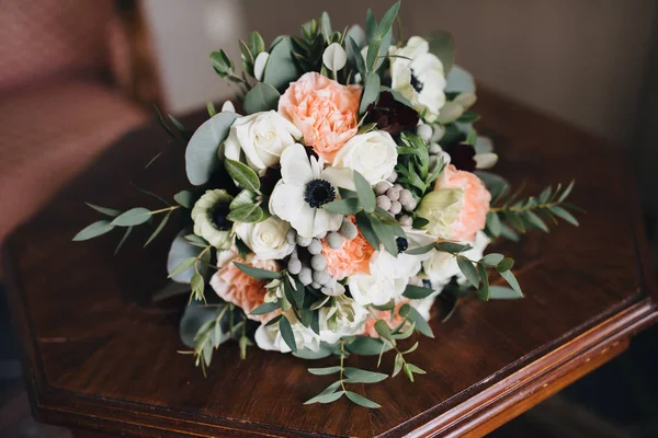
**Question:** camera to the round eucalyptus leaf at (206,147) distance pls
(Unit: centimeters)
**Answer:** 75.4

**Question:** The round eucalyptus leaf at (206,147): how long, in centimeters?
**Answer:** 6.5

**Question:** Estimate depth: the berry cluster at (314,256). (Unit: centimeters)
**Answer:** 74.3

